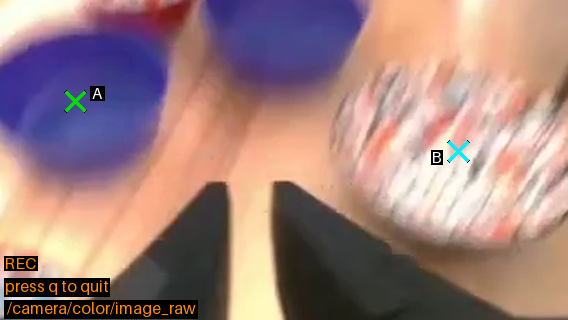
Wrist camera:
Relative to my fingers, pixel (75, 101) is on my left.
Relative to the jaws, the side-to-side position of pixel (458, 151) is 13.9 cm to the right.
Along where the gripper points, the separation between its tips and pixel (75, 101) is 27.2 cm.
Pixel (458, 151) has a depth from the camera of 32.7 cm.
